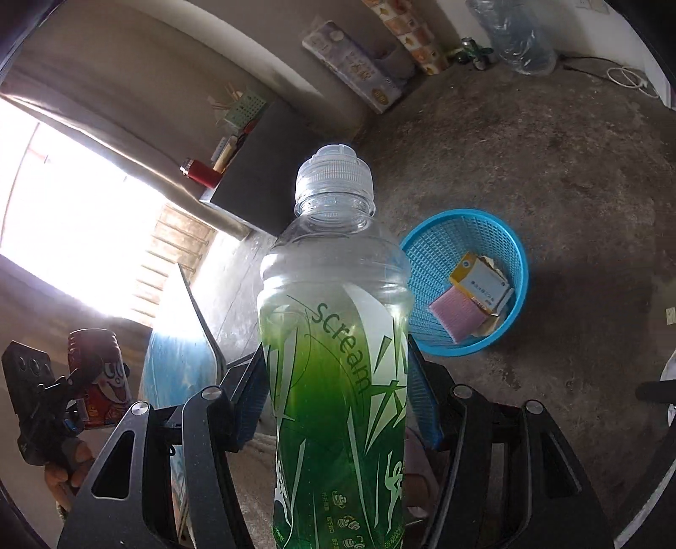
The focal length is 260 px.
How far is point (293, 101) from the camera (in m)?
1.110
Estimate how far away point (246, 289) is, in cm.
132.8
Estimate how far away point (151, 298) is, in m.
2.047
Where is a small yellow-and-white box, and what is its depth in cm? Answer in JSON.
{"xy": [482, 283], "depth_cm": 44.2}
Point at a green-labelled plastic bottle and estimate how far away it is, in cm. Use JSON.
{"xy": [338, 359], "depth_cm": 8.0}
